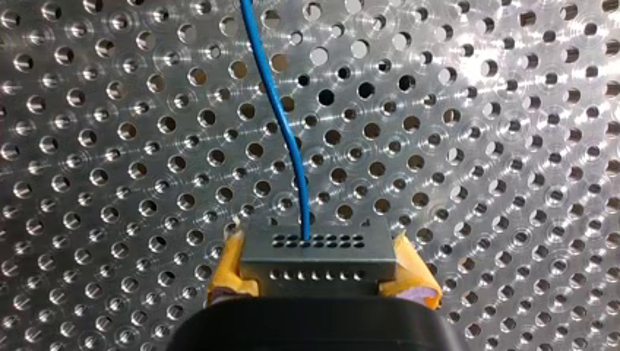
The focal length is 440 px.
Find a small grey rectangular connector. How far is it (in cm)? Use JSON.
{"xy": [337, 265], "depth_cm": 12.3}
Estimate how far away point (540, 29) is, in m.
0.212
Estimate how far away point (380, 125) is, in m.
0.221
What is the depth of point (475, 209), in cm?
23.4
